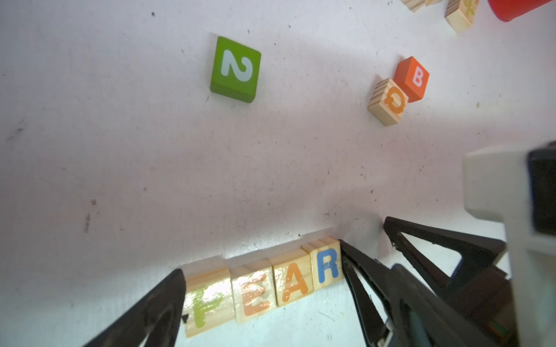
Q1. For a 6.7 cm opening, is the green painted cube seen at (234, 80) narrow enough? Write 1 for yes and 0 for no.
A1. 1

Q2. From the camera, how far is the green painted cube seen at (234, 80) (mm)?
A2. 127 mm.

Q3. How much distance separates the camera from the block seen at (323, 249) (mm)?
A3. 154 mm.

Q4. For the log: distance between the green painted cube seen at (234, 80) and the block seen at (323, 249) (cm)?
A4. 13.3 cm.

